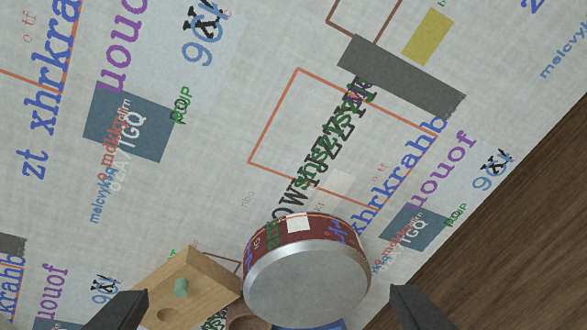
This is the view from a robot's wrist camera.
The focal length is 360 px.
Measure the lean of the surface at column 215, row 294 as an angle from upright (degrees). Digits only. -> 90
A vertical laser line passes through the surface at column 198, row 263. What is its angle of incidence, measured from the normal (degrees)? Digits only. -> 89
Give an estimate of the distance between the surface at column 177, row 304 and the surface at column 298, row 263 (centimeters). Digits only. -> 9.9
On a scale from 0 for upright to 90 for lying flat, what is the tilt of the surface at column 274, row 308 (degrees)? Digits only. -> 90
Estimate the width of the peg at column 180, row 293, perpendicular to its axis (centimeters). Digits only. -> 0.9
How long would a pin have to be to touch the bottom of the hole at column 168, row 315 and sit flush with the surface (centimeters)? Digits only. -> 0.6
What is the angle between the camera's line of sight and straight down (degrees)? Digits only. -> 33
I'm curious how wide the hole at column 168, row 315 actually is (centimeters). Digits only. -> 1.7
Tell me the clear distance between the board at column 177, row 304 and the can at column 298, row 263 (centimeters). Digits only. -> 0.8
